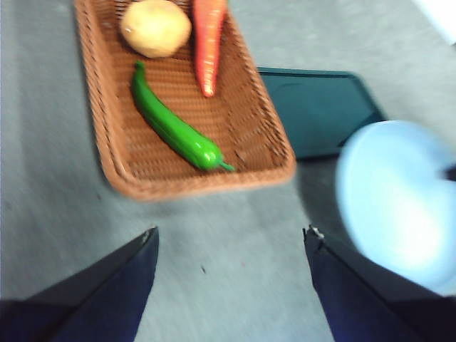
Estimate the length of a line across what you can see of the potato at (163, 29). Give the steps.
Actual size ~ 8.6 cm
Edges: (120, 29), (191, 29)
Apparent size = 191 - 120 = 71 px
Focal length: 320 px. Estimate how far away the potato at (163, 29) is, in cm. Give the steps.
Distance = focal length * actual size / apparent size = 320 * 8.6 / 71 = 38.8 cm
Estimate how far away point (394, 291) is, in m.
0.081
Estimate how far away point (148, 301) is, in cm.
28.7
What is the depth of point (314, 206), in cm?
40.8
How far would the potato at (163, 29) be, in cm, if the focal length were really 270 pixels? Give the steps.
Distance = focal length * actual size / apparent size = 270 * 8.6 / 71 = 32.7 cm
